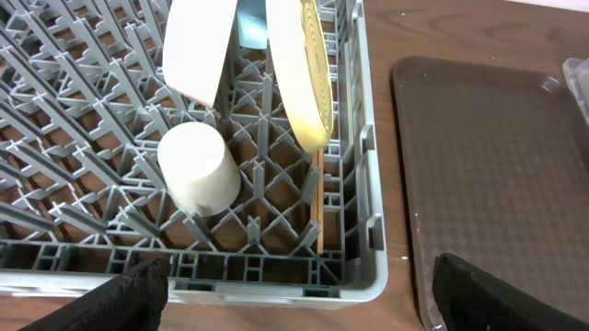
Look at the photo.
the cup at x=199, y=170 left/right of gripper = left
the cup at x=199, y=170 ahead of fingertips along the gripper's axis (centimeters) = 15.5
